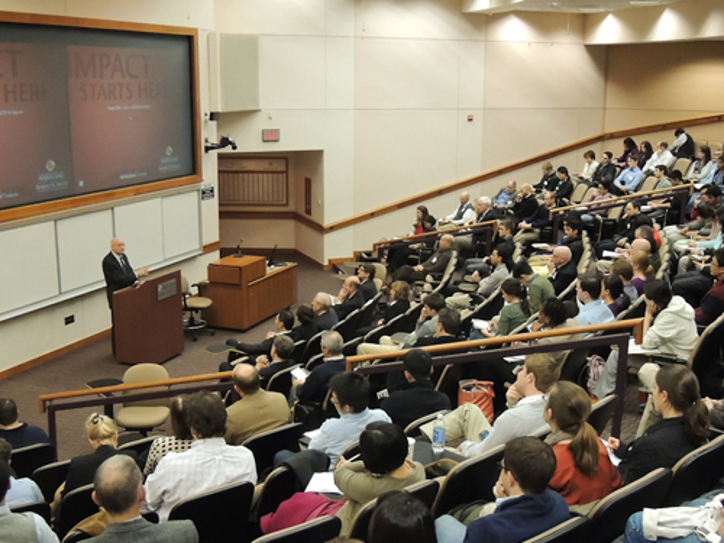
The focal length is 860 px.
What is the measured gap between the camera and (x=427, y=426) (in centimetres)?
446

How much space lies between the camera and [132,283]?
372 inches

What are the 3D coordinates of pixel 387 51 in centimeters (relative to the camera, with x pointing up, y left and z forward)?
(362, -42, 1410)

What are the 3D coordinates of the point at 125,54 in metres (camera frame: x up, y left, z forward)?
(2.55, 2.77, 10.14)

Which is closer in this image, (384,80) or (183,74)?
(183,74)

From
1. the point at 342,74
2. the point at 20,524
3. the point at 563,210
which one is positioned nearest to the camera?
the point at 20,524

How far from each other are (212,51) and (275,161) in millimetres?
3505

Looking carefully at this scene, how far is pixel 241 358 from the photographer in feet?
25.4

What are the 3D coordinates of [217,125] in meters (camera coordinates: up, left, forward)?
(2.14, 2.10, 12.59)

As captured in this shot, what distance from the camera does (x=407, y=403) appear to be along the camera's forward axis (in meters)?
4.73

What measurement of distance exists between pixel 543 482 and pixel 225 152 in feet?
38.3

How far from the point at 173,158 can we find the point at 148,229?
1056mm

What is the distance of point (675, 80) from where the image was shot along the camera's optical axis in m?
15.9

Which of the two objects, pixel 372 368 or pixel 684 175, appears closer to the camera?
pixel 372 368

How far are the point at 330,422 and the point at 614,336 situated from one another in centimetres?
172

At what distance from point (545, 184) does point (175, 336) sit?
277 inches

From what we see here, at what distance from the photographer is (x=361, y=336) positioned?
7.63 meters

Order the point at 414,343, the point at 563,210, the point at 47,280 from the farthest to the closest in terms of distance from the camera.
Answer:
the point at 563,210
the point at 47,280
the point at 414,343

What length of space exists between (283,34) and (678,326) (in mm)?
9202

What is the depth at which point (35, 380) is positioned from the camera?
890 centimetres

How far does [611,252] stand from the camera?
9163 millimetres

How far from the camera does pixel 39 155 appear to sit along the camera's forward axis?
9090 millimetres
